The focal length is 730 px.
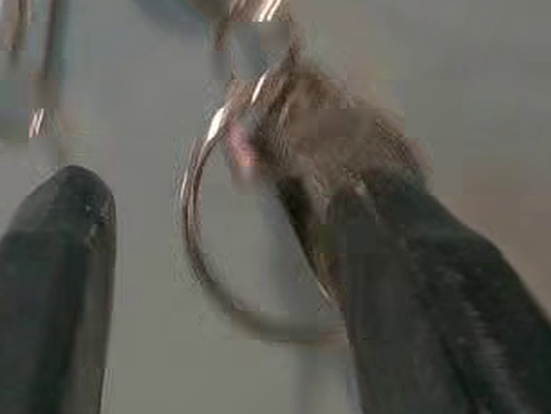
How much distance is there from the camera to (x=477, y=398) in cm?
6.4

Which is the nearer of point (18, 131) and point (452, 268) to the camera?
point (452, 268)

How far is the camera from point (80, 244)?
7.5 cm

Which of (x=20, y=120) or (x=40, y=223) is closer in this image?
(x=40, y=223)

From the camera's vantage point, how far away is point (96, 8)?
0.148 m

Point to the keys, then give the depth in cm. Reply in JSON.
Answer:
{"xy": [326, 129], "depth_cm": 12.3}

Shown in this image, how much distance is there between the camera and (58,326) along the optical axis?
65 mm

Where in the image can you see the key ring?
(230, 246)

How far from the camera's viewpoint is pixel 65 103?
16.1cm

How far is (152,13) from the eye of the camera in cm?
14.0

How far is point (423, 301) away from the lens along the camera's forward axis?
0.073m

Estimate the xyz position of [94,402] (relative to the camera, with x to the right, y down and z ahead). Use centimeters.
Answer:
(-1.8, 1.9, 7.1)

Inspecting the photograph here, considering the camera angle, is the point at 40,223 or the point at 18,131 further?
the point at 18,131

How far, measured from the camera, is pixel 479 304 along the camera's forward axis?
0.233ft

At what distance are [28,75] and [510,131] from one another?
106 mm

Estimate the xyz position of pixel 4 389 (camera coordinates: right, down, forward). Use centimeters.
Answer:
(-2.3, 1.5, 6.0)

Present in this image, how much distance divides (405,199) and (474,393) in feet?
0.121

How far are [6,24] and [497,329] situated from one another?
12.9cm

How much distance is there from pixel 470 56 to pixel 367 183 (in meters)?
0.028
